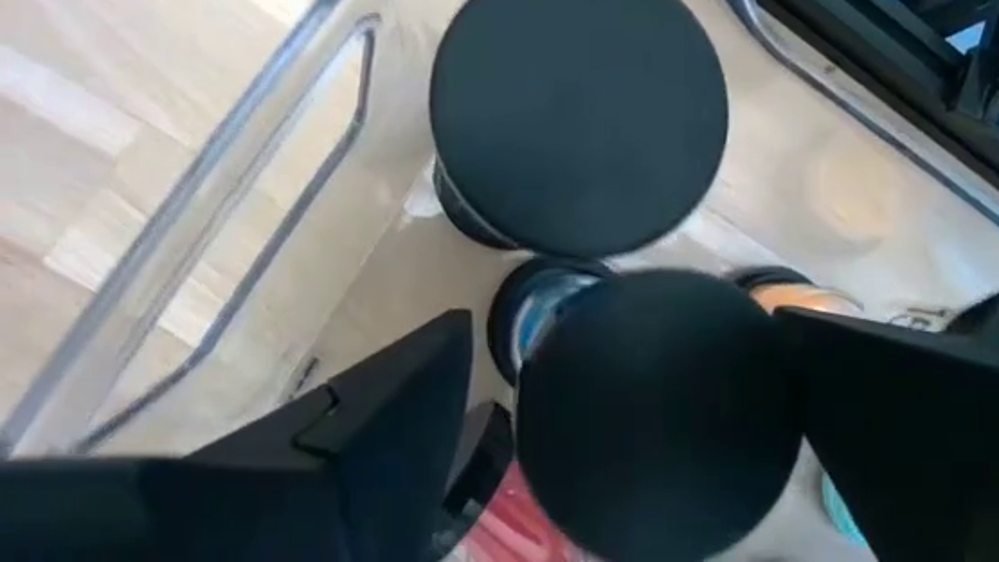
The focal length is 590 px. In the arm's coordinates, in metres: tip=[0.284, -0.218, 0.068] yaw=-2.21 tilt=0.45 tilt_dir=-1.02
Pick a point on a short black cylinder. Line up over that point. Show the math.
Short black cylinder: at (657, 386)
Going straight down, the gripper lands at: (629, 335)
Error right in the picture ~ -0.002 m
Error up in the picture ~ -0.005 m
Picture right, in the arm's axes = (cos(yaw), sin(yaw)) = (cos(-2.21), sin(-2.21)) = (-0.597, -0.803)
Picture up, in the arm's axes = (-sin(yaw), cos(yaw)) = (0.803, -0.597)
Move = error right * picture right + error up * picture up = -0.002 * (-0.597, -0.803) + (-0.005) * (0.803, -0.597) = (-0.003, 0.005) m
Goal = tip + move = (0.284, -0.218) + (-0.003, 0.005) = (0.281, -0.213) m
Distance to move = sqrt((-0.003)**2 + 0.005**2) = 0.006 m
Lined up before moving (within 0.02 m)? 0.006 < 0.02, so yes
